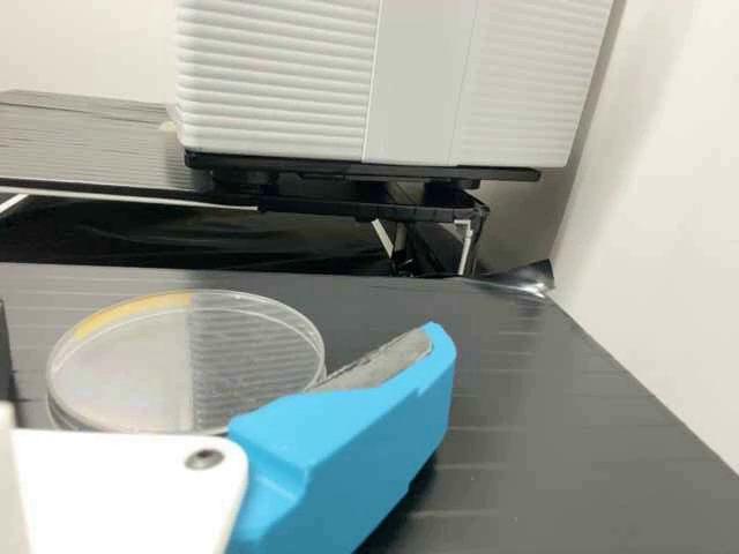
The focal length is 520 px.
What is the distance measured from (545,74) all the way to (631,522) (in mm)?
351

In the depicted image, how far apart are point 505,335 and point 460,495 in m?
0.105

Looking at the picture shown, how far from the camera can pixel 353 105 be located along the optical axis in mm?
369

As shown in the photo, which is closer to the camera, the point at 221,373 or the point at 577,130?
the point at 221,373

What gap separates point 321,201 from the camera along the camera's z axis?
1.427 ft

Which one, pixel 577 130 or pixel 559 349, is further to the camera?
pixel 577 130

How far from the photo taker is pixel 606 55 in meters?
0.427

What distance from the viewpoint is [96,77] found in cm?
91.4

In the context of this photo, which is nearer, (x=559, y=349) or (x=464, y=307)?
(x=559, y=349)

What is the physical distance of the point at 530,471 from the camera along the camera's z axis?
161mm

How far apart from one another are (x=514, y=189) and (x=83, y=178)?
413 millimetres

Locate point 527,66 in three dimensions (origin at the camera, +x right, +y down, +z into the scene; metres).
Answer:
(0.120, -0.160, 0.398)

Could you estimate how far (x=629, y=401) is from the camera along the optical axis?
20.2 cm

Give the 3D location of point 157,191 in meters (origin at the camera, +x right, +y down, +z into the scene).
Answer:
(-0.168, -0.067, 0.415)

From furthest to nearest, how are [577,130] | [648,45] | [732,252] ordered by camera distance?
[577,130]
[648,45]
[732,252]

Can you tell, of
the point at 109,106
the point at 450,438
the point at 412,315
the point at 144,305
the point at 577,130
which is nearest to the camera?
the point at 450,438

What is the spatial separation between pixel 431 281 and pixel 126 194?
265 mm

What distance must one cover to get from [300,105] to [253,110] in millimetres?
32

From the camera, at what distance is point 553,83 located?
0.414 m

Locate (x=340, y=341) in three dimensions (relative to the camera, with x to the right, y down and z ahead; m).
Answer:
(-0.012, 0.028, 0.221)

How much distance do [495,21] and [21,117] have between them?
56.6 centimetres

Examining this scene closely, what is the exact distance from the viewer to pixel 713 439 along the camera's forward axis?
0.336m

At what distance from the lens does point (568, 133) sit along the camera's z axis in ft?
1.454
